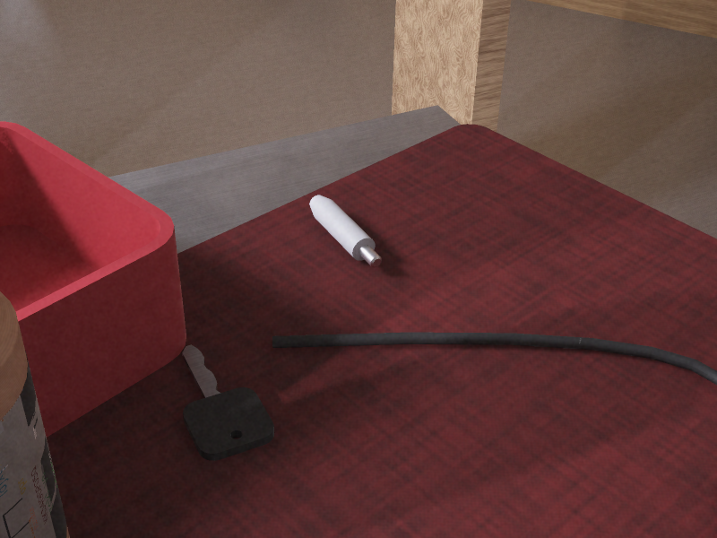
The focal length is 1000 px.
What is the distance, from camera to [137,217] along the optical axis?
367 millimetres

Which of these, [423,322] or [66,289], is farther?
[423,322]

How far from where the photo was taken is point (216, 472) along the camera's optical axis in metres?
0.329

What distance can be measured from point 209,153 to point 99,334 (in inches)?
75.30

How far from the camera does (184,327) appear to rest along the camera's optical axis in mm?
377

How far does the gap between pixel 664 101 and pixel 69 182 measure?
7.430 ft

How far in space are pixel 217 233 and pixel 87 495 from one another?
15.3 cm

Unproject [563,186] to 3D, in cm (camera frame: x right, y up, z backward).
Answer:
(9.7, 3.9, -47.7)

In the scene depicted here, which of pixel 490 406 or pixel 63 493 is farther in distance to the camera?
pixel 490 406

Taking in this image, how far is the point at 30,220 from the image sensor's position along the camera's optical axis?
0.434 meters

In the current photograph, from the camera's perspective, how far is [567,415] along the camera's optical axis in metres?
0.353

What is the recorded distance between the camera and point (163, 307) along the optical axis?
1.170 ft

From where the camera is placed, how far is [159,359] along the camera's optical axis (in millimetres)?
367

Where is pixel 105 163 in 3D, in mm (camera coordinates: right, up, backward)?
(-548, 228, -2175)

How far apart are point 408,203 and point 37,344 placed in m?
0.197

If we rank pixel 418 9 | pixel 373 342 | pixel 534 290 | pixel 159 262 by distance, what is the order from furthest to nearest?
pixel 418 9, pixel 534 290, pixel 373 342, pixel 159 262

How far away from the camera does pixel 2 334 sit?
0.783ft
